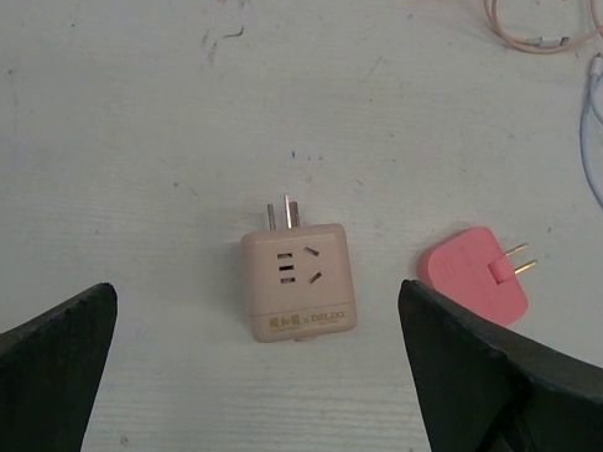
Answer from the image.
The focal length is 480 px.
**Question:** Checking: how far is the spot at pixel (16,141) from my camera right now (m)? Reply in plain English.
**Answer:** I'd estimate 0.28 metres.

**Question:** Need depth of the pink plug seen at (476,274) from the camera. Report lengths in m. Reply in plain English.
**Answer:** About 0.31 metres.

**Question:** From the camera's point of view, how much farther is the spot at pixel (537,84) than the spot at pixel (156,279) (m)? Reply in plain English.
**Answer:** The spot at pixel (537,84) is 0.06 metres farther back.

